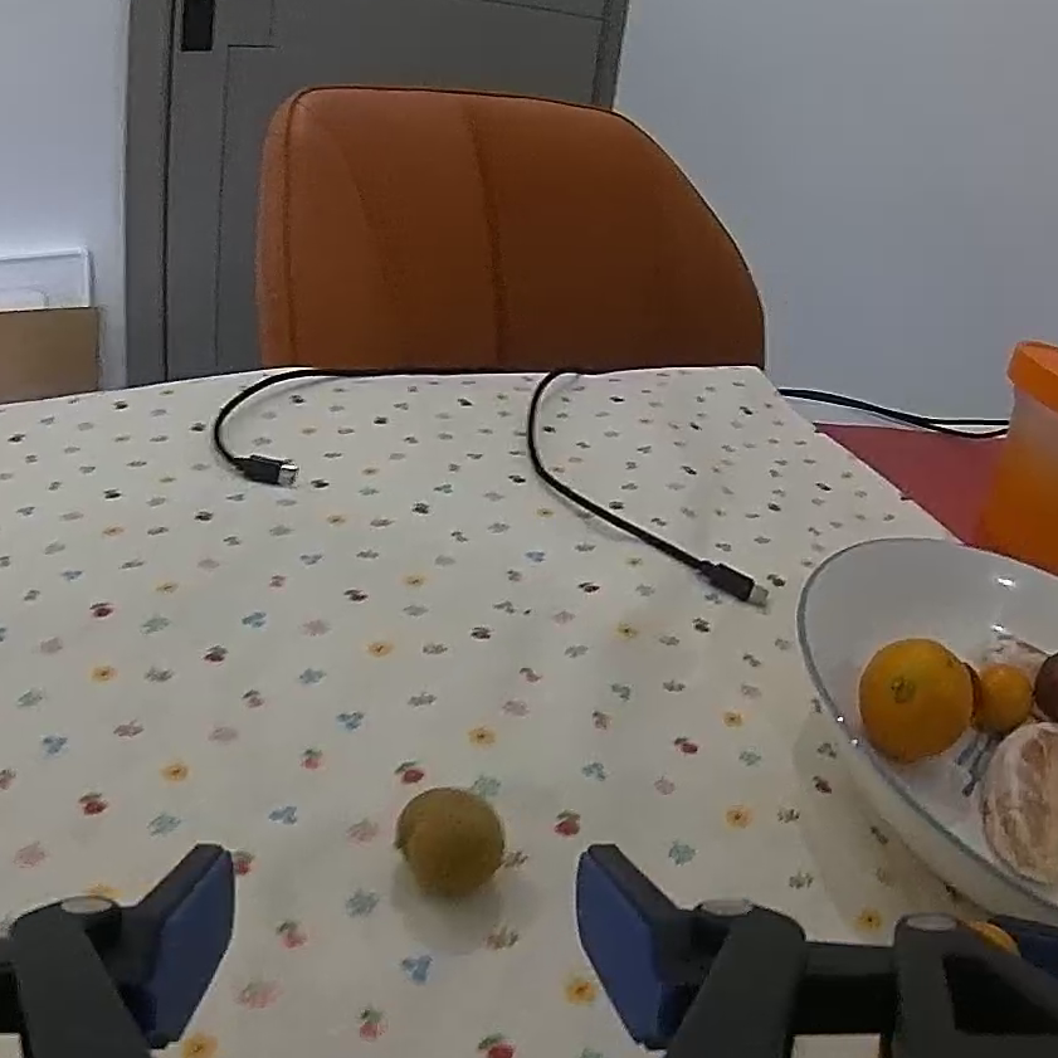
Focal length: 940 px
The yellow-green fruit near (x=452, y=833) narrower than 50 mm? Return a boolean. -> True
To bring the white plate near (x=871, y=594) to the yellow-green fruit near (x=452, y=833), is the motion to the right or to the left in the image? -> Left
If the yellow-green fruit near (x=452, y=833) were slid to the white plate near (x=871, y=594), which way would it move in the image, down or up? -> Up
